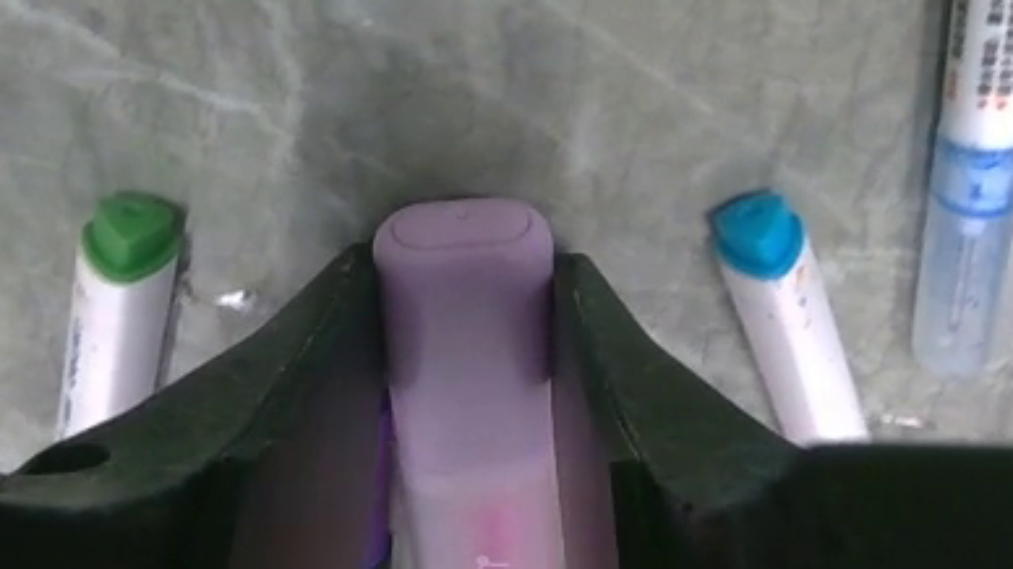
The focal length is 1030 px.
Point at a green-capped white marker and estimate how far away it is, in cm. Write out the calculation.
Position in the image: (131, 238)
Opposite edges: (72, 310), (165, 326)
Size in the image = sqrt((165 - 72)^2 + (326 - 310)^2) = 94 px
True size: about 1.3 cm
Depth = focal length * true size / size in the image = 1030 * 1.3 / 94 = 14.2 cm
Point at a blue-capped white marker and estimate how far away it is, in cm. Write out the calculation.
Position in the image: (771, 267)
Opposite edges: (748, 337), (829, 308)
Size in the image = sqrt((829 - 748)^2 + (337 - 308)^2) = 86 px
True size: about 1.3 cm
Depth = focal length * true size / size in the image = 1030 * 1.3 / 86 = 15.6 cm
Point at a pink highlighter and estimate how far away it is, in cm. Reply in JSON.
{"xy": [463, 264], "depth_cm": 13.0}
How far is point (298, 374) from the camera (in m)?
0.095
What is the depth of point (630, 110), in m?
0.143
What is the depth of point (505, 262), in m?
0.131
